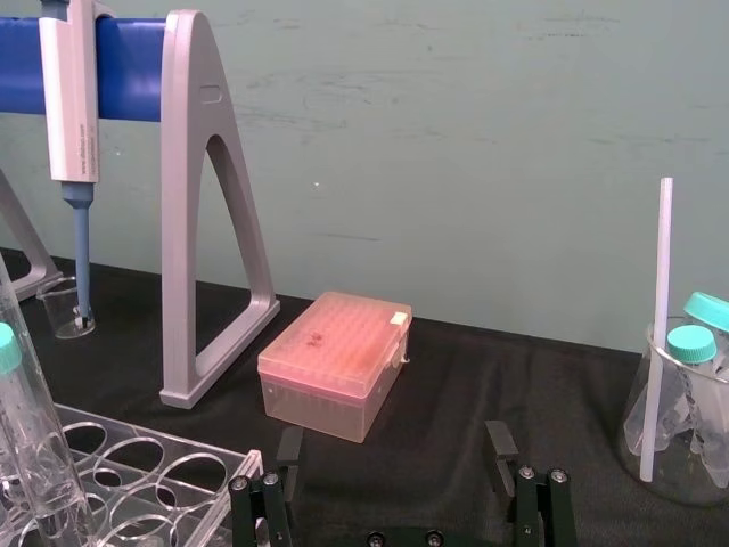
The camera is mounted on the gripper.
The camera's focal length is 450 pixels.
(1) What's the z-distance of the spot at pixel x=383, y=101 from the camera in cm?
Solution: 66.4
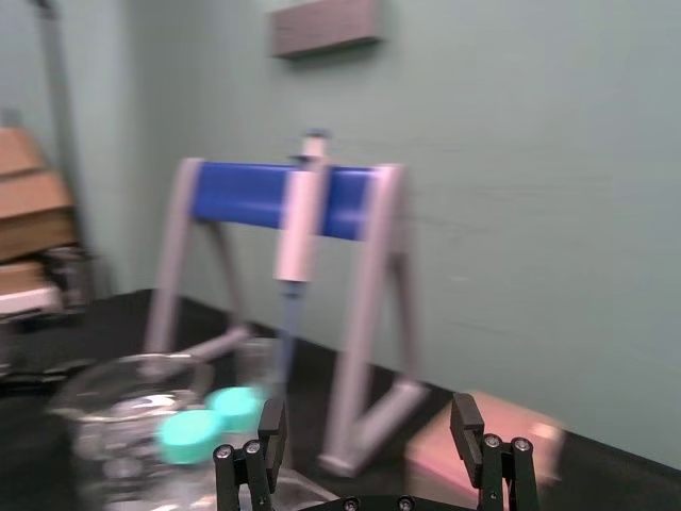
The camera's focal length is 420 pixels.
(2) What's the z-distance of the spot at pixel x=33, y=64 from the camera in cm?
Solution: 172.8
